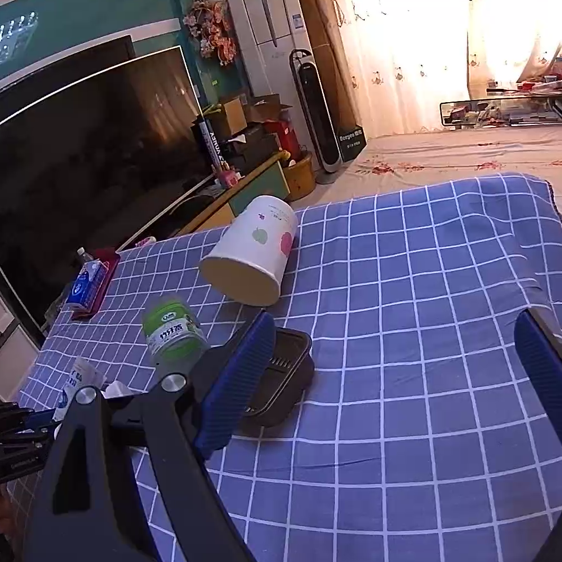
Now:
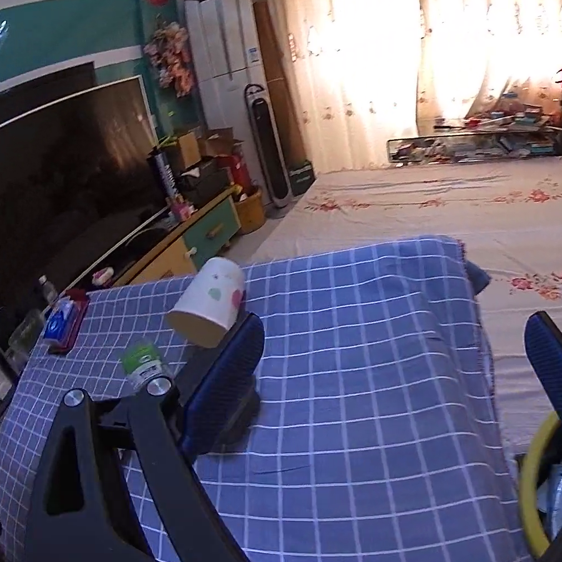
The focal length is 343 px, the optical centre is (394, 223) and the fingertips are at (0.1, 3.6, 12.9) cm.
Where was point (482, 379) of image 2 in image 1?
out of view
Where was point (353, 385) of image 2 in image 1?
[435, 347]
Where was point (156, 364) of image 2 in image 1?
[182, 322]
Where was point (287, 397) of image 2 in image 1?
[350, 364]
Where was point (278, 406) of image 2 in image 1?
[338, 376]
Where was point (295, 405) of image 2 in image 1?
[360, 374]
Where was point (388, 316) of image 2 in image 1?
[476, 261]
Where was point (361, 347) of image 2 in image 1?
[444, 299]
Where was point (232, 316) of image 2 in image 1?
[281, 265]
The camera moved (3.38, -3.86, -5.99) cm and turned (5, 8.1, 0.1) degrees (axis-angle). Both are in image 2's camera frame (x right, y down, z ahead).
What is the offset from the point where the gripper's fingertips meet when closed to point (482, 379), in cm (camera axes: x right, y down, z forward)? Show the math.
Match in image 1: out of view, so can't triangulate
Estimated depth: about 30.6 cm
Right of the camera: about 8.7 cm
Down from the camera: about 15.4 cm
From the fingertips = (right, down, depth) - fingertips = (8.7, 15.4, 30.6) - (0.1, 3.6, 12.9) = (8.6, 11.8, 17.7) cm
Between the fingers? no
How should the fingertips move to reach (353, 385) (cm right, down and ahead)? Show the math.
Match in image 1: (435, 347)
Lens distortion: too large to triangulate
Estimated depth: about 27.0 cm
Right of the camera: about -3.6 cm
Down from the camera: about 13.9 cm
From the fingertips = (right, down, depth) - fingertips = (-3.6, 13.9, 27.0) - (0.1, 3.6, 12.9) = (-3.7, 10.3, 14.1) cm
Between the fingers? no
